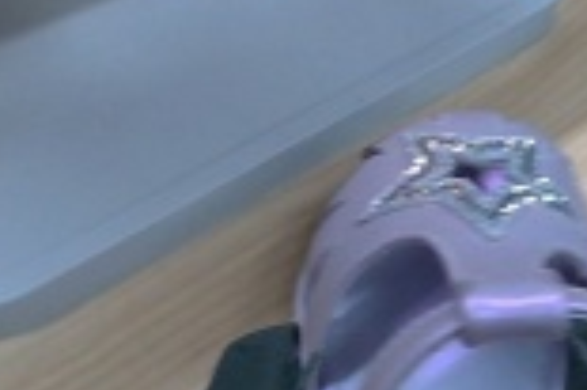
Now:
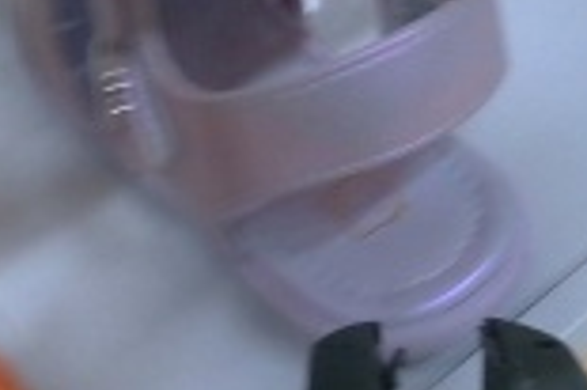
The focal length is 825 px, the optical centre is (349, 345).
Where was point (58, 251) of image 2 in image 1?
out of view
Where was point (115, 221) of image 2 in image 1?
out of view
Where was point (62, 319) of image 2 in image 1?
out of view
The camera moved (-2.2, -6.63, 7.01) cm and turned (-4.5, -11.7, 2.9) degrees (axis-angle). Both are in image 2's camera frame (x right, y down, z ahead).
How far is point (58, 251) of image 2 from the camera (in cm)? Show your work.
Match in image 1: out of view, so can't triangulate
Estimated depth ≈ 18.9 cm
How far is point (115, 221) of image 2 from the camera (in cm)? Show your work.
Match in image 1: out of view, so can't triangulate
Estimated depth ≈ 19.2 cm
